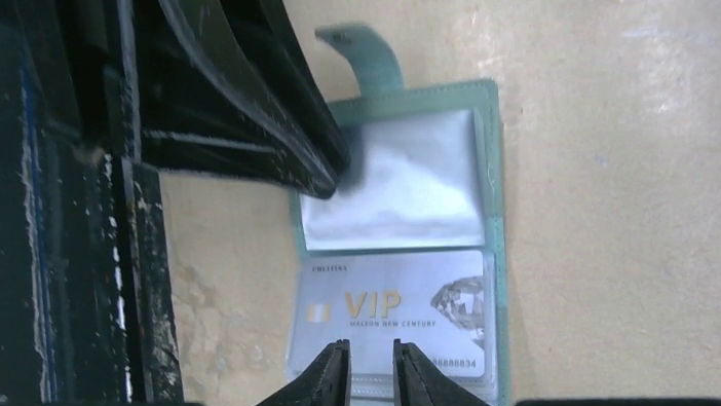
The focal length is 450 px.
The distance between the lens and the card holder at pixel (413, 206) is 202 mm.
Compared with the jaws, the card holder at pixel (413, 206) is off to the right.
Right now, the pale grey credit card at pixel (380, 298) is 59 mm from the gripper tips.
